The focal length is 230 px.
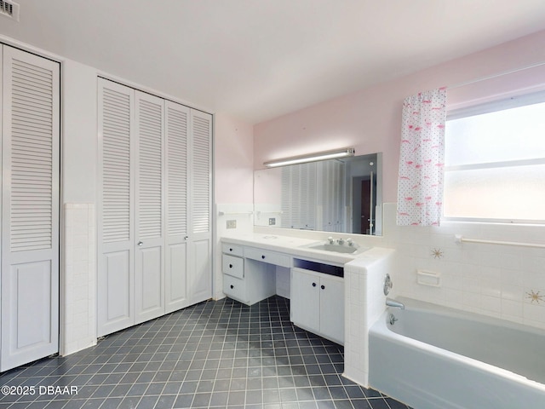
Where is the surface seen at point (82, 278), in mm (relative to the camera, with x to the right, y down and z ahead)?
(-1559, 604, 1922)

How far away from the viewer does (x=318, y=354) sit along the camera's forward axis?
189 centimetres

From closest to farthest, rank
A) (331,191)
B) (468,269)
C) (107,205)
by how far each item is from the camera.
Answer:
(468,269) < (107,205) < (331,191)

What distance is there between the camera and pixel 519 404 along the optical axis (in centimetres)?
111

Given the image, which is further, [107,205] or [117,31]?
[107,205]

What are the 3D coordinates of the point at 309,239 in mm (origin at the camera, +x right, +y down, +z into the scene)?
(434, 414, 2748)

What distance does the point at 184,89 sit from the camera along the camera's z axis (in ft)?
7.74

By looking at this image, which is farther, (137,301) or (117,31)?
(137,301)

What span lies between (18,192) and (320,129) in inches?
105

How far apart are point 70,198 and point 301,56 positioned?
2.14 metres

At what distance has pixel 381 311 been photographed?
180 cm

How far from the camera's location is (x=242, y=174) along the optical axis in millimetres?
3248

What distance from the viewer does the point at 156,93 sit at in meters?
2.39

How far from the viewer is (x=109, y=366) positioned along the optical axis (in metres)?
1.73

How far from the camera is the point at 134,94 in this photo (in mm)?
2264

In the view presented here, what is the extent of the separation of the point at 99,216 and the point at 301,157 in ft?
6.91

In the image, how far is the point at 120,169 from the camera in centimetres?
217

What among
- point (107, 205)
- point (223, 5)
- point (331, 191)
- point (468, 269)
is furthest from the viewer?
point (331, 191)

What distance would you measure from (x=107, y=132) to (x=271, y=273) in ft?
7.59

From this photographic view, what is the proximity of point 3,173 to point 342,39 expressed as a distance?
8.35 ft

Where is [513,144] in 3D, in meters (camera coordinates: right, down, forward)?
(1.73, -0.43, 1.68)

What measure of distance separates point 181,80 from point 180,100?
42 cm

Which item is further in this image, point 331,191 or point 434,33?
point 331,191
